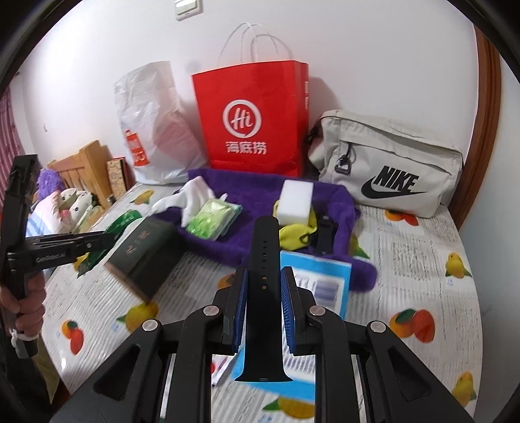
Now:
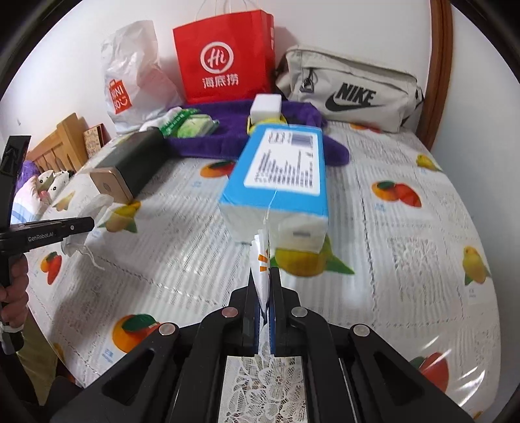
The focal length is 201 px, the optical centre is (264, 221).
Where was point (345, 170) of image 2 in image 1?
[368, 297]
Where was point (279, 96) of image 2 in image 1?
[310, 185]
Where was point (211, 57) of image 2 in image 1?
[235, 117]
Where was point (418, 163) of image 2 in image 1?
[447, 269]
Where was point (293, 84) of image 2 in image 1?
[327, 158]
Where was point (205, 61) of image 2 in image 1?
[229, 122]
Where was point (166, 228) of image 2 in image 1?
hidden
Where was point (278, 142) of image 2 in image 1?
hidden
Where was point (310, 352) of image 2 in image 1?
on the gripper
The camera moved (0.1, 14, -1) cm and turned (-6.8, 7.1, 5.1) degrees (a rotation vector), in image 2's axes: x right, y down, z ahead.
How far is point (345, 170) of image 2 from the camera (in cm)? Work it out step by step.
Match in image 1: (368, 297)
Lens distortion: too large to triangulate
Estimated depth ≈ 27.1 cm
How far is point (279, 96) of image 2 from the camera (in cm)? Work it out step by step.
Match in image 1: (310, 185)
Lens distortion: too large to triangulate
Estimated depth ≈ 33.3 cm
